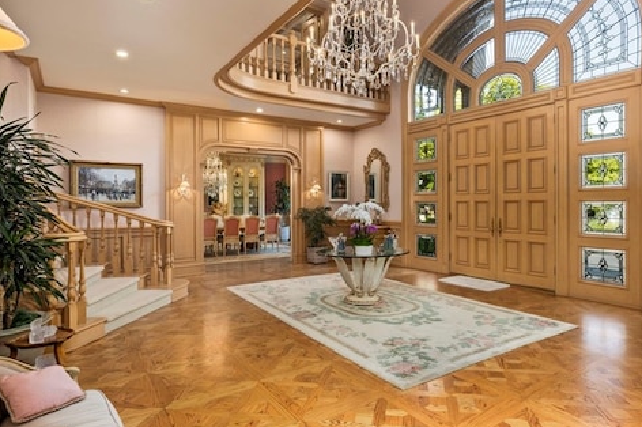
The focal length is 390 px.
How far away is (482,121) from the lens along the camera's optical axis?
248 inches

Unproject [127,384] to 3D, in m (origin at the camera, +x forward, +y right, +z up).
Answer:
(2.97, -1.40, -1.23)

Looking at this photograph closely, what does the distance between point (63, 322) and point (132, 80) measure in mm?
3669

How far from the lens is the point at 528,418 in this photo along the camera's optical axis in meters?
2.32

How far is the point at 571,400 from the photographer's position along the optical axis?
2502 mm

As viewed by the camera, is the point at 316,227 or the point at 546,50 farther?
the point at 316,227

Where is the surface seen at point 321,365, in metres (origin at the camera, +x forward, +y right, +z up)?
(3.21, 0.02, -1.23)

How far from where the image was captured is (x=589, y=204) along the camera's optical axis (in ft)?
16.5

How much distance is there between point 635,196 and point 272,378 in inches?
187

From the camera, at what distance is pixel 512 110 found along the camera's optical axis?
5833 mm

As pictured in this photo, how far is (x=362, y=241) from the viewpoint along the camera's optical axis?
15.4 ft

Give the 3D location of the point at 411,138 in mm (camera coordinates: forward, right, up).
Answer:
(7624, 1823, 1516)

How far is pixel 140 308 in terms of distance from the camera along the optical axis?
186 inches

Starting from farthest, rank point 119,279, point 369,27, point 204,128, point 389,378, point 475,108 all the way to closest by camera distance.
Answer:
1. point 204,128
2. point 475,108
3. point 119,279
4. point 369,27
5. point 389,378

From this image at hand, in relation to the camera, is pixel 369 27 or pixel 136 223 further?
pixel 136 223

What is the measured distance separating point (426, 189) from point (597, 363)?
4.71 m

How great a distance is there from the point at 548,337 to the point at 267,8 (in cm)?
413

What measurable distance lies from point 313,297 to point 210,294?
1.55 meters

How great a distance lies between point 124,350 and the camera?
3673 millimetres

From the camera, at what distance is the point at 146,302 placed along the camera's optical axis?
4856 mm

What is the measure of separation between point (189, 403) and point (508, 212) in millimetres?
5211

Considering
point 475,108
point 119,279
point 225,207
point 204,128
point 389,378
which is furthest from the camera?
point 225,207

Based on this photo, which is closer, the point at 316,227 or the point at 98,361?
the point at 98,361
